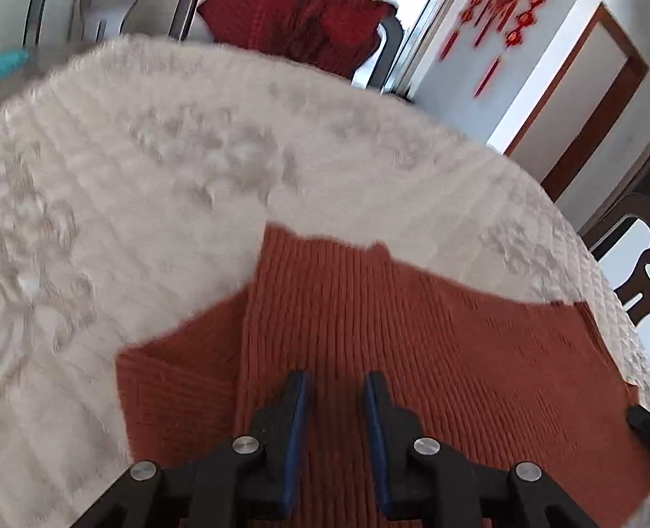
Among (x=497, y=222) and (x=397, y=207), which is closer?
(x=397, y=207)

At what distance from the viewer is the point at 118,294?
130mm

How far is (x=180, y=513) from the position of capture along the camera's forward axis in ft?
0.19

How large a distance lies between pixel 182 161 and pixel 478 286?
0.723 ft

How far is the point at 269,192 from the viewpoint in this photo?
21.5cm

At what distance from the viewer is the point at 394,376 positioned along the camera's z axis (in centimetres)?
13.5

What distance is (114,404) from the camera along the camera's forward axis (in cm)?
9.9

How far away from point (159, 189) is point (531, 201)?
0.47 meters

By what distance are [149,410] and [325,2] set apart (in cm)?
78.7

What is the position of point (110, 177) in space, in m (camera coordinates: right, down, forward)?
(-0.131, -0.055, 0.174)

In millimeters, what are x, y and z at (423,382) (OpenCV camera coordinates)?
(43, 51, 138)

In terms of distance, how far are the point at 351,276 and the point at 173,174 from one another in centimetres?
12.9

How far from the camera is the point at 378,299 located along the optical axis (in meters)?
0.17

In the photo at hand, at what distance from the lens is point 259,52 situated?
0.62 m

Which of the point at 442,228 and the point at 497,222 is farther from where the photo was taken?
the point at 497,222

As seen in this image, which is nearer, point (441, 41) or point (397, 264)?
point (397, 264)

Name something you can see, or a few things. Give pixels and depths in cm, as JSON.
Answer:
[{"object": "dark red garment", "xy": [305, 7], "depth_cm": 57.8}, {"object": "small garment", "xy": [449, 354], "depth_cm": 15.6}, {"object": "cream quilted cloth", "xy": [63, 243], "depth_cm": 13.3}]

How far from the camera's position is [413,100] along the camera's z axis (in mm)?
2941
